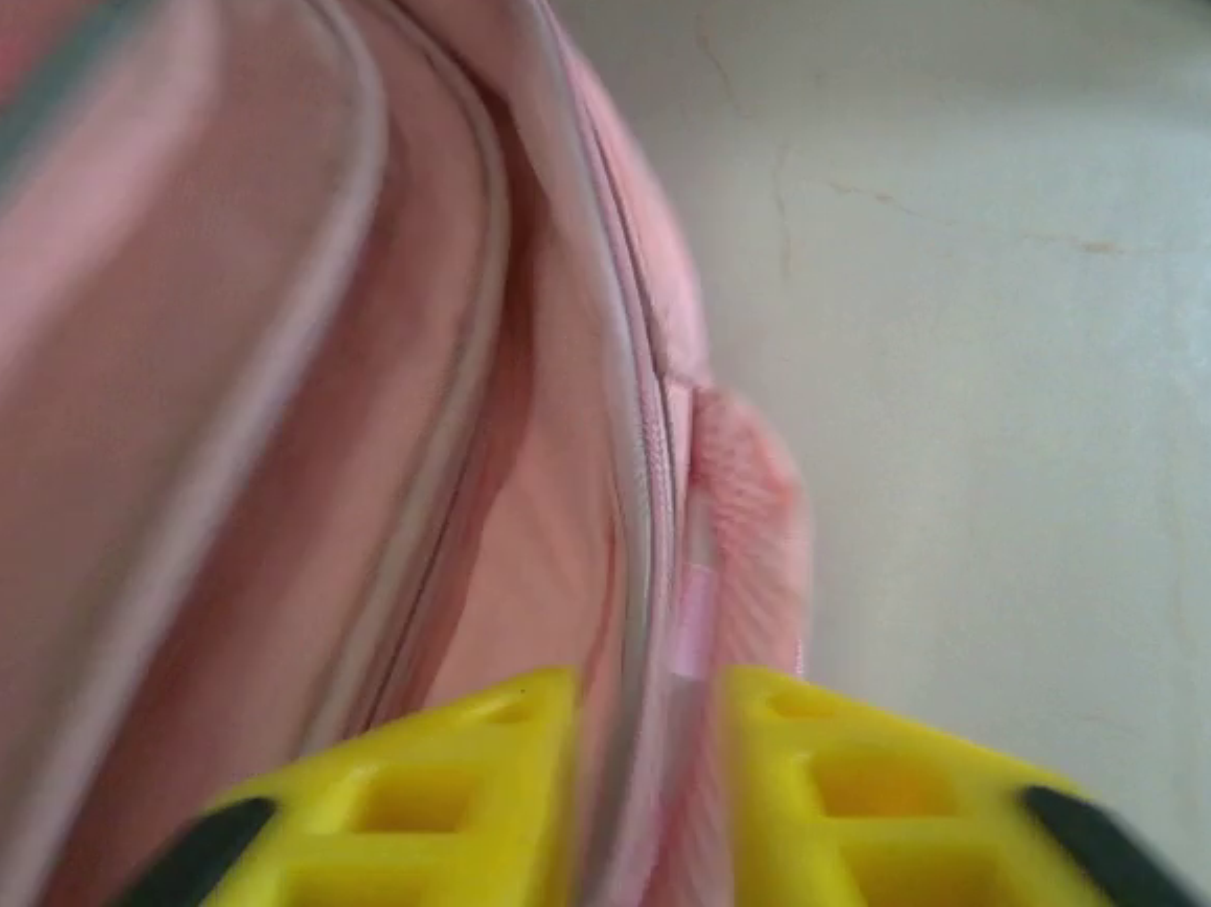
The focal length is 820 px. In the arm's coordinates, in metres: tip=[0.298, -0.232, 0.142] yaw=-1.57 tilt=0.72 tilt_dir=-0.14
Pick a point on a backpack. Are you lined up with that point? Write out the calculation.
Backpack: pixel (352, 431)
Going straight down, the gripper lands at: (593, 649)
Offset right in the picture ~ -0.049 m
Offset up in the picture ~ 0.044 m
Picture right, in the arm's axes = (cos(yaw), sin(yaw)) = (cos(-1.57), sin(-1.57)) = (0.001, -1.000)
Picture up, in the arm's axes = (-sin(yaw), cos(yaw)) = (1.000, 0.001)
Move = offset right * picture right + offset up * picture up = -0.049 * (0.001, -1.000) + 0.044 * (1.000, 0.001) = (0.044, 0.049) m
Target = tip + move = (0.298, -0.232) + (0.044, 0.049) = (0.342, -0.183) m
Length of the move = sqrt(0.044**2 + 0.049**2) = 0.066 m
Lined up (within 0.02 m)? 0.066 >= 0.02, so no
